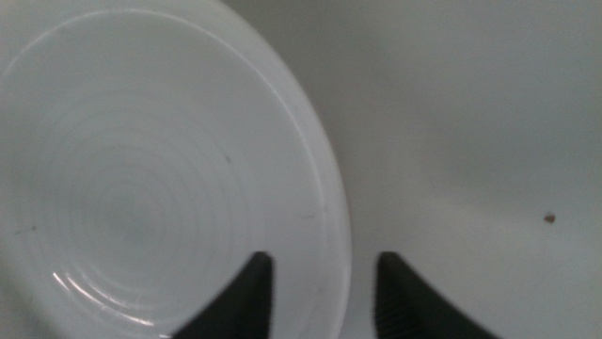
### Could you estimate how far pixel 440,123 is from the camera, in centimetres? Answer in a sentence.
It's 14 cm away.

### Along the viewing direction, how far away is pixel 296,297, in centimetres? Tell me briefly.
Roughly 15 cm.

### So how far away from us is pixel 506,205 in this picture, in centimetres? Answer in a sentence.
Pixel 506,205 sits about 13 cm away.

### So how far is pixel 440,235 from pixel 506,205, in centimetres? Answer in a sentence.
They're about 2 cm apart.

